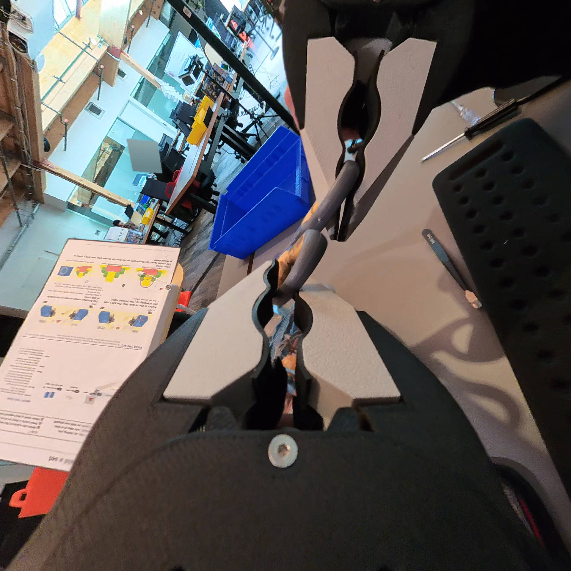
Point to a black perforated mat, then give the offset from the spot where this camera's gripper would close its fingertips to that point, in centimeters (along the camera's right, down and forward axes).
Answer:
[509,216], offset (21.4, -5.0, 7.7)

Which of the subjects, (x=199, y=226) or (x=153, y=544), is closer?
(x=153, y=544)

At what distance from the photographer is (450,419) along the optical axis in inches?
2.30

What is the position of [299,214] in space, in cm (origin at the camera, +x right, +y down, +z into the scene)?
(3.2, -15.6, 52.8)

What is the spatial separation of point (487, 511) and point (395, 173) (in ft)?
1.40

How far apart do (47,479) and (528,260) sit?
205.2cm

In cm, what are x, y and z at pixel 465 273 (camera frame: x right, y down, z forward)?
(19.5, -1.3, 25.9)

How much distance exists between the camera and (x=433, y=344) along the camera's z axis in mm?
259

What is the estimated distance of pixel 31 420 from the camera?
42.8cm

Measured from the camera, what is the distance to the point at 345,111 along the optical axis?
5.76 inches

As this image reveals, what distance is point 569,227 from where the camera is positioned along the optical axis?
0.19 m

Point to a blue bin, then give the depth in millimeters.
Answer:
(262, 200), 483 millimeters

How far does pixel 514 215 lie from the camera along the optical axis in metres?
0.23

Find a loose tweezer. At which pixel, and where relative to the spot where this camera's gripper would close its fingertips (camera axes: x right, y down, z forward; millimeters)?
(448, 266), offset (180, -6, 114)

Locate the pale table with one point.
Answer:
(386, 262)

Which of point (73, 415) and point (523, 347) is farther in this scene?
point (73, 415)

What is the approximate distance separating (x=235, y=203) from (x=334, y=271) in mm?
478

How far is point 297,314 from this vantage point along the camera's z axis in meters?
0.10

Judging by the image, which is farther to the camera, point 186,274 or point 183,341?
point 186,274

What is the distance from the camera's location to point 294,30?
0.399 ft

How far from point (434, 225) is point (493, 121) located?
0.14m
